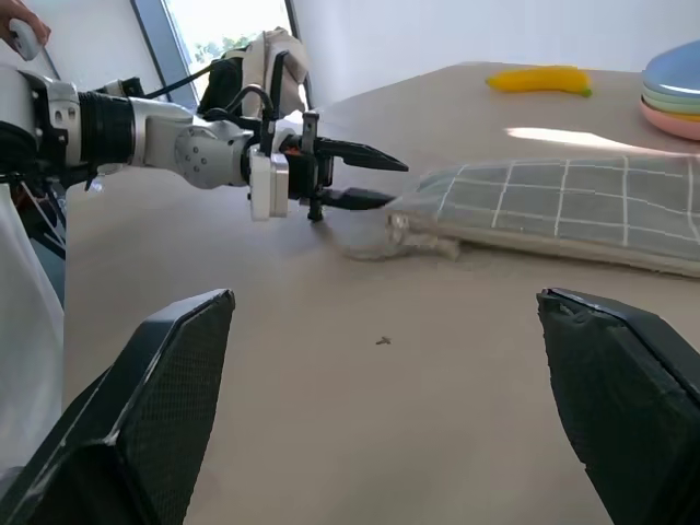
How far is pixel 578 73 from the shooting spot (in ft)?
1.954

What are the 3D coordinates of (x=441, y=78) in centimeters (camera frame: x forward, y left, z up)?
(81.3, -18.1, 35.0)

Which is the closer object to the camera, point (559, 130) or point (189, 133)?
point (189, 133)

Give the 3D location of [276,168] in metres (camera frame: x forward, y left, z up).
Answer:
(0.325, 0.052, 0.071)

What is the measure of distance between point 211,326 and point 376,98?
766 millimetres

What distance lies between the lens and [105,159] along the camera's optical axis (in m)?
0.340

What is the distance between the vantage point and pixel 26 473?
53 millimetres

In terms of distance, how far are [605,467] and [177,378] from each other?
0.239 feet

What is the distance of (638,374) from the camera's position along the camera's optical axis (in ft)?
0.213

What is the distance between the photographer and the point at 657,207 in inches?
11.53

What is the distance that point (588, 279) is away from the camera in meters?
0.265

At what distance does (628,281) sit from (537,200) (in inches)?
3.35

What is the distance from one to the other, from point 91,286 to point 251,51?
902mm

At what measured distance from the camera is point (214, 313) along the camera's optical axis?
0.293 ft

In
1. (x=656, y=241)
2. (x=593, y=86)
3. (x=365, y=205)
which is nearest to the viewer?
(x=656, y=241)

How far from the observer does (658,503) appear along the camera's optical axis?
61 millimetres

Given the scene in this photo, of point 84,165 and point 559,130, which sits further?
point 559,130

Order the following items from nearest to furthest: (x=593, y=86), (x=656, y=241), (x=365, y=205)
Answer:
(x=656, y=241), (x=365, y=205), (x=593, y=86)

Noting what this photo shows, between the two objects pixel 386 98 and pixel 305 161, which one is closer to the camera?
pixel 305 161

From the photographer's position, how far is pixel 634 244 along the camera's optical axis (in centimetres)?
27.1

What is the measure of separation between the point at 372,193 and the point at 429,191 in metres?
0.051

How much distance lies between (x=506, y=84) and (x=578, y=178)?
1.301ft

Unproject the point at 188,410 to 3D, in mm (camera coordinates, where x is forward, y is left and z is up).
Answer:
(73, 27, -25)
